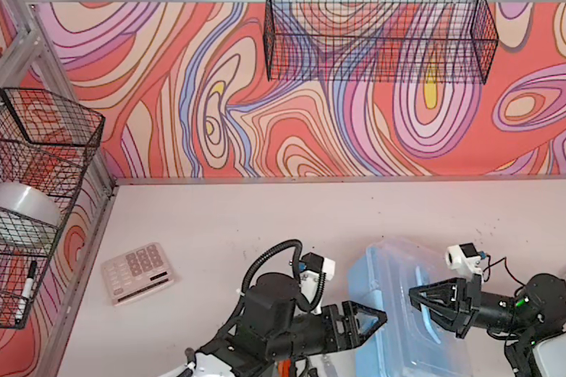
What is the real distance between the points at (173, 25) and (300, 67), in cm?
25.0
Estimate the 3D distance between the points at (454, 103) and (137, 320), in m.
0.781
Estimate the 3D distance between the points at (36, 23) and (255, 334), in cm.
72.4
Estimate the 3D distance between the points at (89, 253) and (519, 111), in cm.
98.6
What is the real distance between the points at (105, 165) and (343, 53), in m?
0.608
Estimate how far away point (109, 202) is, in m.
1.252
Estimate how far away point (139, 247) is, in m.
1.099
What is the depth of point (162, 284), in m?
1.009
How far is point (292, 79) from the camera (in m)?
1.095
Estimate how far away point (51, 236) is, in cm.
73.6
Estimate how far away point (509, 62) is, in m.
1.056
